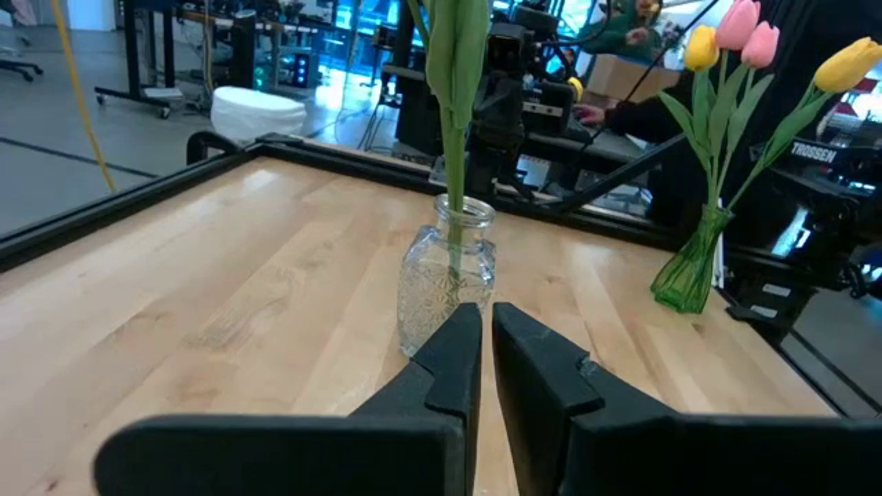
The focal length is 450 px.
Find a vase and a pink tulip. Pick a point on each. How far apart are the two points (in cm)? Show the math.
Vase: pixel (448, 266), depth: about 31.8 cm
Pink tulip: pixel (758, 55), depth: about 47.3 cm
Gap across the image: about 40.0 cm
Depth gap = 47.3 - 31.8 = 15.5 cm
Total distance = sqrt(gap across the image^2 + depth gap^2) = sqrt(40.0^2 + 15.5^2) = 42.9 cm
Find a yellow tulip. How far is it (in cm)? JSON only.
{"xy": [841, 73], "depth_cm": 41.4}
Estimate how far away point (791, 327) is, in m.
0.820
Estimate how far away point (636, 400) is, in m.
0.062
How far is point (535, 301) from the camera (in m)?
0.497
